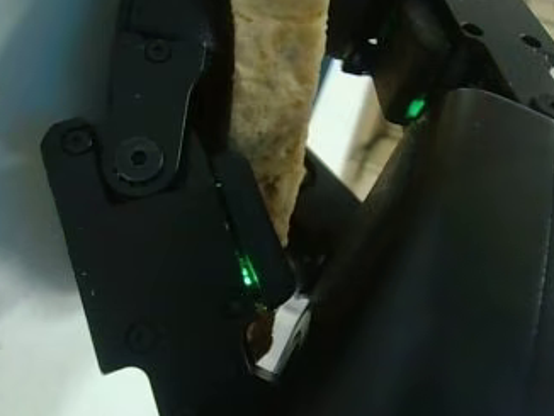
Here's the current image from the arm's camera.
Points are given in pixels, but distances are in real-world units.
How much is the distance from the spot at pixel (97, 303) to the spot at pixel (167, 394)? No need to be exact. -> 0.02 meters
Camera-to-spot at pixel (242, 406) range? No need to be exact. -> 0.08 meters
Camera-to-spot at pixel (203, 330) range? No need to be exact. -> 0.08 meters
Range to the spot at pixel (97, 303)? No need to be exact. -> 0.08 meters
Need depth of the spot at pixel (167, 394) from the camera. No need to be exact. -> 0.08 meters
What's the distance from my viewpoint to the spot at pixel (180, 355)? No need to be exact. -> 0.08 meters
